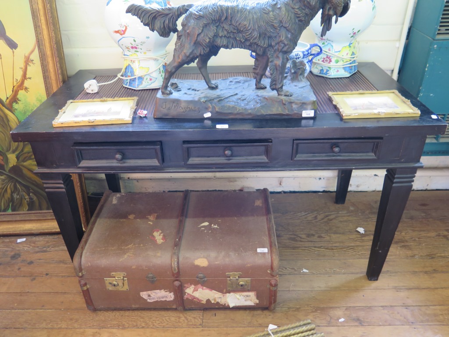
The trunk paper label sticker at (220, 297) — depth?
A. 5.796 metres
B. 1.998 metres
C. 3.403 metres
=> B.
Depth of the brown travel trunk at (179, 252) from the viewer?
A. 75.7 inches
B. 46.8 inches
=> A.
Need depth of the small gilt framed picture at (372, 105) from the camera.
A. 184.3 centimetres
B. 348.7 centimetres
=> A.
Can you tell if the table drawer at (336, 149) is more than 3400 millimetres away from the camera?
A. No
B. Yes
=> A.
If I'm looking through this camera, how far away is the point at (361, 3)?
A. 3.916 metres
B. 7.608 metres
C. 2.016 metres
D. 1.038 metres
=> C.
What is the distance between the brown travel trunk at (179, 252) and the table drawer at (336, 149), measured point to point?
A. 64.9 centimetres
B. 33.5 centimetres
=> A.
